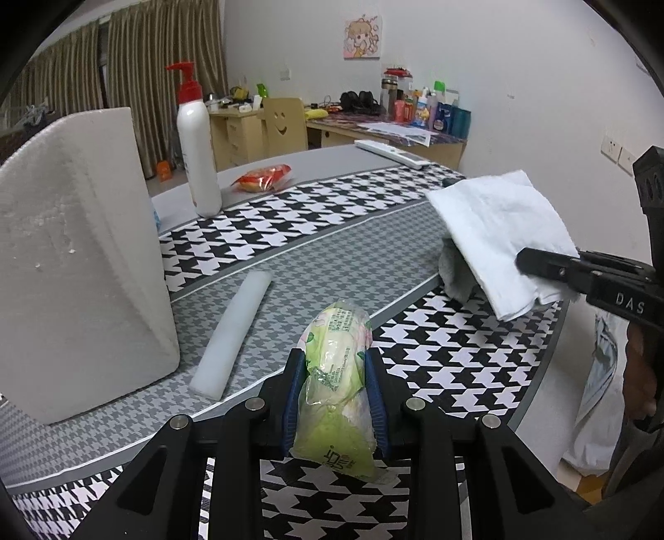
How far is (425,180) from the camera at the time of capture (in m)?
0.40

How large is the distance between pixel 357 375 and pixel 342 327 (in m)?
0.03

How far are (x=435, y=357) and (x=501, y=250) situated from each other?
0.09 m

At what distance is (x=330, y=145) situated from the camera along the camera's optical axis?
86.4 cm

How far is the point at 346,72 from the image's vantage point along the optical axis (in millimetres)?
1174

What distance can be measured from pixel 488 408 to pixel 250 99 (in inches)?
120.72

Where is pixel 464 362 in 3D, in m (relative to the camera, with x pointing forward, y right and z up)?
(0.157, 0.091, -0.052)

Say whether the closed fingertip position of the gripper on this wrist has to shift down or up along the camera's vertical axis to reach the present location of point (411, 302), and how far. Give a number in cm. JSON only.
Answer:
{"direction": "up", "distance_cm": 2.4}

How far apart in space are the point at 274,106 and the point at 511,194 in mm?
1162

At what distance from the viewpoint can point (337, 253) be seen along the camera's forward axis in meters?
0.24

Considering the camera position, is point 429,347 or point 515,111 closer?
point 429,347

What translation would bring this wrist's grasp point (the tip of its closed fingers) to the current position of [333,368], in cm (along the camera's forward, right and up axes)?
(-2.6, 0.0, 0.1)

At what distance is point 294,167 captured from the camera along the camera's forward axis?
40.4 centimetres

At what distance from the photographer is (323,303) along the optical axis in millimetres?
191

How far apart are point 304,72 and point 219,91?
194.6 centimetres

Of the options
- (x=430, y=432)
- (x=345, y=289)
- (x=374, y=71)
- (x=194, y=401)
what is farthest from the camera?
(x=374, y=71)

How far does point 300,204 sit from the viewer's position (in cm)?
30.2

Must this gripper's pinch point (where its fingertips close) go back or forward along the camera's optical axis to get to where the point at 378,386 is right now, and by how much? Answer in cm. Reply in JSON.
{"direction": "back", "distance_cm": 4.1}

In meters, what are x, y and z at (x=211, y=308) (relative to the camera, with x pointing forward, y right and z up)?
(0.183, -0.096, -0.015)

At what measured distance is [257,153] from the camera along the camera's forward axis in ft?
5.06

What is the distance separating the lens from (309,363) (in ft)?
0.36

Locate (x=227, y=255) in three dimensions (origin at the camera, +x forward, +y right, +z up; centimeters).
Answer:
(22.9, -10.3, 3.2)

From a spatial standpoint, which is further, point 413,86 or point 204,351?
point 413,86

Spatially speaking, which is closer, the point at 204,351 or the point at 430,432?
the point at 430,432

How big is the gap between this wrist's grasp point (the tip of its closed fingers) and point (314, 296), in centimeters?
7.4

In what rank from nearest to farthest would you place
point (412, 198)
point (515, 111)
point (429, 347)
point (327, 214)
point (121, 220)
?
point (121, 220)
point (429, 347)
point (327, 214)
point (412, 198)
point (515, 111)

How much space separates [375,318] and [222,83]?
12.590ft
